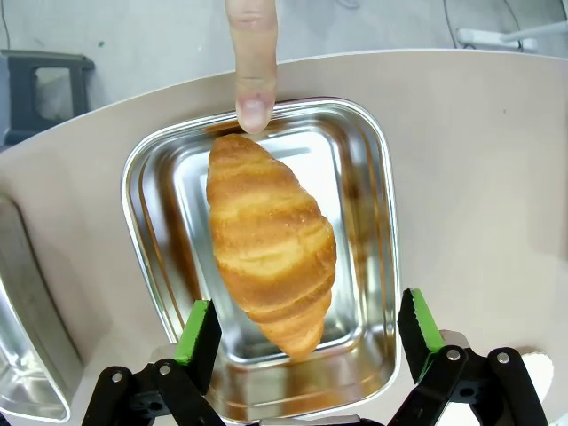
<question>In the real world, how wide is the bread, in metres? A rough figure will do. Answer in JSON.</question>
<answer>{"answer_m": 0.06}</answer>
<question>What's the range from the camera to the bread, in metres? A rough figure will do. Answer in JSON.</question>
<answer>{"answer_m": 0.16}</answer>
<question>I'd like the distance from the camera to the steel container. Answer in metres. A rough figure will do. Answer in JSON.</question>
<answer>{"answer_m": 0.17}</answer>
